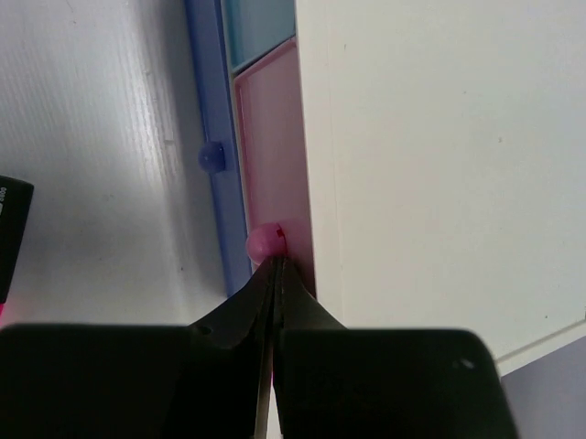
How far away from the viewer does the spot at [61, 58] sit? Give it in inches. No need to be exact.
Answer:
8 in.
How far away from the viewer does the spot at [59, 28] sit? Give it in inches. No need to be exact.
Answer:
8 in.
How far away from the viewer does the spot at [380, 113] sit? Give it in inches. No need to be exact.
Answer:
5 in.
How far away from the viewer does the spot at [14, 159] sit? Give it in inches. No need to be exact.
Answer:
8 in.
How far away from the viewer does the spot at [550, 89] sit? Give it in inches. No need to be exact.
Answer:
6 in.
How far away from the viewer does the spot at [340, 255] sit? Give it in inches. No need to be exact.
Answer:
5 in.
